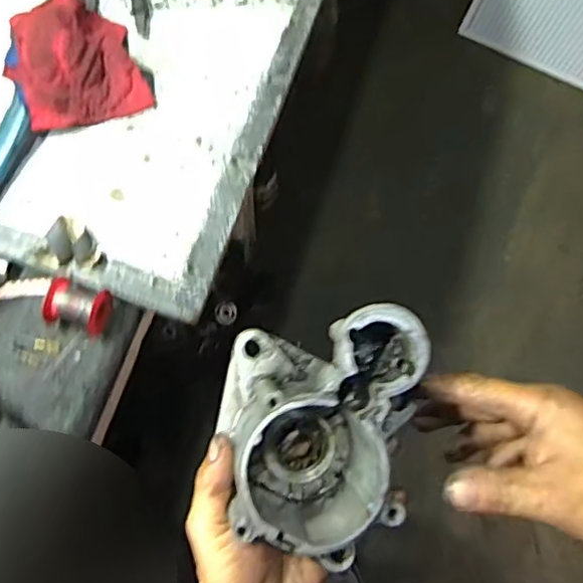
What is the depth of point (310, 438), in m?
0.333
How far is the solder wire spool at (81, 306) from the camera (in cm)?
61.0
